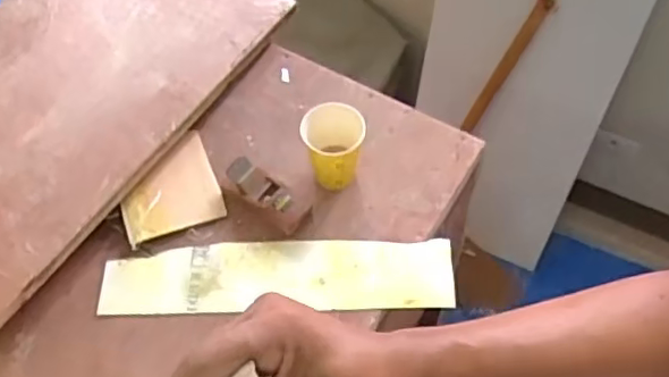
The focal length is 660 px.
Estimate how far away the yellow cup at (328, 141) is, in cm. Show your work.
Edges: (332, 101), (332, 191)
Physical span ≈ 10.4 cm
Apparent span = 191 - 101 = 90 px
Depth = focal length · physical span / apparent span = 660 · 10.4 / 90 = 76.3 cm
